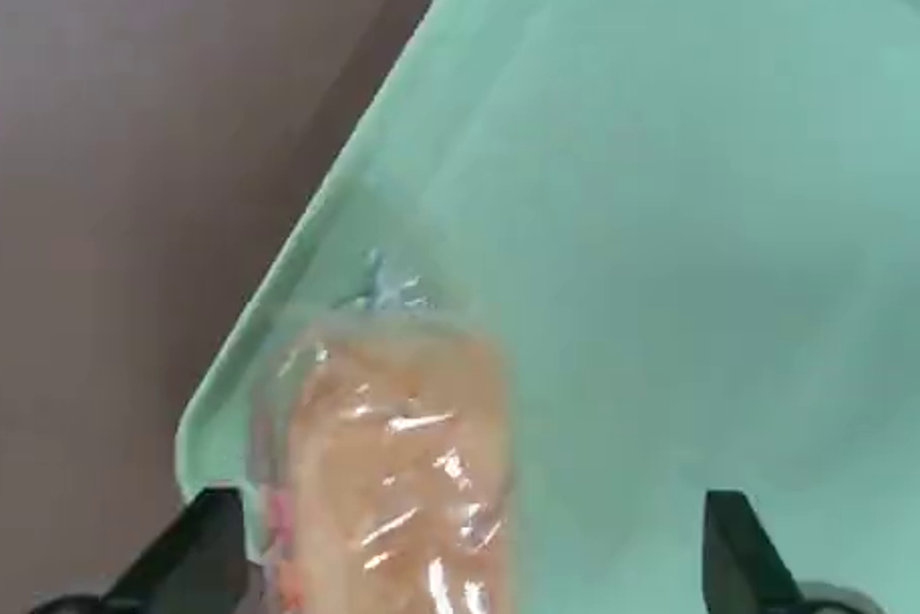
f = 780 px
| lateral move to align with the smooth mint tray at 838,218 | Right 10.7 cm |
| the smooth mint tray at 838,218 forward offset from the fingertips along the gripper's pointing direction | 9.8 cm |
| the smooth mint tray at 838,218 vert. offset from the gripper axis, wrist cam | Up 4.8 cm |
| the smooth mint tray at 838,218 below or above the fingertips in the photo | Above |
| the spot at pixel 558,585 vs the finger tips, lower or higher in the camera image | Lower |
